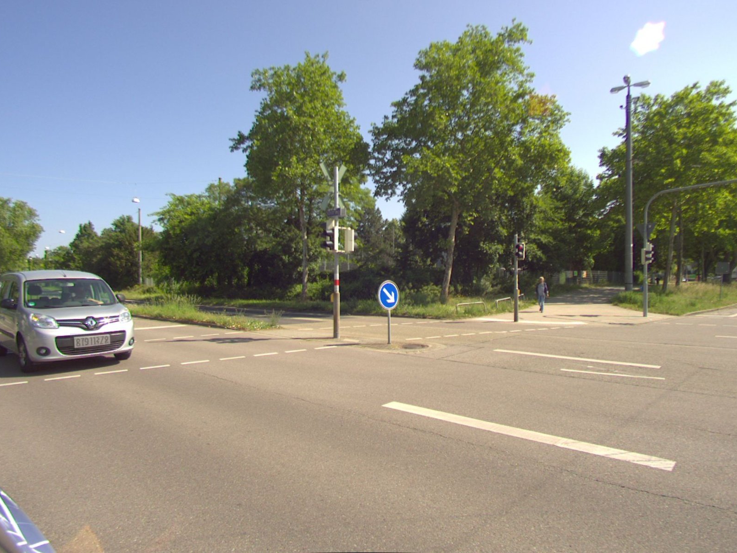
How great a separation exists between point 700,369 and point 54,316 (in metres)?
11.0

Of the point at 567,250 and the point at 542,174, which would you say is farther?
the point at 567,250

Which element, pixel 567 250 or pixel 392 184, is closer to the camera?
pixel 392 184

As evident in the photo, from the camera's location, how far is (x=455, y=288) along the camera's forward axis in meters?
30.3

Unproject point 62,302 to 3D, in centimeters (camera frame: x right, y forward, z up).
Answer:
(-667, 1000, -56)

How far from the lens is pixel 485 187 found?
25.3 m

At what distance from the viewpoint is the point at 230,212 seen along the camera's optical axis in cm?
3189

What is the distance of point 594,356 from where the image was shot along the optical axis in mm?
8646

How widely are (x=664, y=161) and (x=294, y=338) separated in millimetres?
26129

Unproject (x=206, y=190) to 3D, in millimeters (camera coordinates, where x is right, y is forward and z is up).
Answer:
(-13896, 39256, 7165)

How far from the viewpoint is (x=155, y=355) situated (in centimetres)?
958

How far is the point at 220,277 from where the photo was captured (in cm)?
4311

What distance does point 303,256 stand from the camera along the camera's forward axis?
28955 millimetres

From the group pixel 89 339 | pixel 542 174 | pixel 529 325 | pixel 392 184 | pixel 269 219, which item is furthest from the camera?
pixel 269 219

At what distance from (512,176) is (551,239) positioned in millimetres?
14733

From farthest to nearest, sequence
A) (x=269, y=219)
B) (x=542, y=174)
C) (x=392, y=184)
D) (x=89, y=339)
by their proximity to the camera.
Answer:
(x=269, y=219) → (x=392, y=184) → (x=542, y=174) → (x=89, y=339)

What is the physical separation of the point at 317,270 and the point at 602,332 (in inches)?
889

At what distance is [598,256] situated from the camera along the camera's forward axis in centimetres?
5097

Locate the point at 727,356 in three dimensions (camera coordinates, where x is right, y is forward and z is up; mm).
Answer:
(6636, 8547, -1447)

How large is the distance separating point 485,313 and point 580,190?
83.5ft

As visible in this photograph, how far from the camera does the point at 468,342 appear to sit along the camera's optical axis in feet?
35.8

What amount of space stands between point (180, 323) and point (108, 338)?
7.94 meters

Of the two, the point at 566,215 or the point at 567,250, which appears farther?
the point at 566,215
